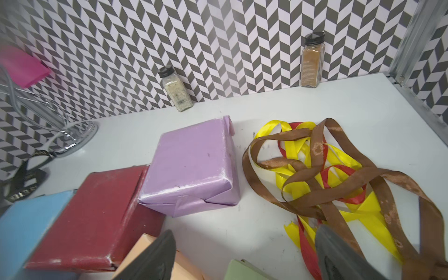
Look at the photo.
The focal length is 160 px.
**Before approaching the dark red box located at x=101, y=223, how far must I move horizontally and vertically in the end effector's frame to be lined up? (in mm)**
left: 183 mm; down: 95 mm

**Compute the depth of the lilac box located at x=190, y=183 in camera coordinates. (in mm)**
212 mm

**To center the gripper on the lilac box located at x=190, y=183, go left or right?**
left

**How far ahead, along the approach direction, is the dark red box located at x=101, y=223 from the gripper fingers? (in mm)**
82 mm

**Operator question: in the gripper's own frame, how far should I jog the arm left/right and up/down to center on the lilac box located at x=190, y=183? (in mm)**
left: 63 mm; down: 50 mm

